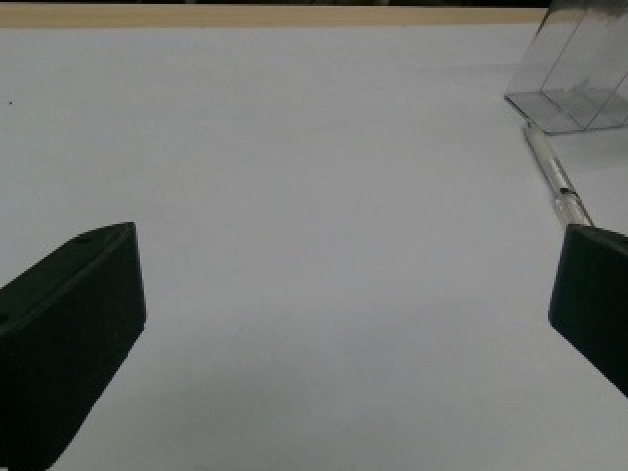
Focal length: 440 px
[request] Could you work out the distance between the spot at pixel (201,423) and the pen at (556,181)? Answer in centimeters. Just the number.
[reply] 26.0
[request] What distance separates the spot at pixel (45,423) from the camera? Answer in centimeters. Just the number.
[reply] 6.4
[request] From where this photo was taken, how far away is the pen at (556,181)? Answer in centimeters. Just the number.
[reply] 28.6
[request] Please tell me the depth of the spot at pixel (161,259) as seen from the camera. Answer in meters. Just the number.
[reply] 0.211
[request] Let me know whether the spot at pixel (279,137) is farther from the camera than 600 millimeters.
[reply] No.
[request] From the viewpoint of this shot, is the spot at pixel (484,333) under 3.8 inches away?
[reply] No.
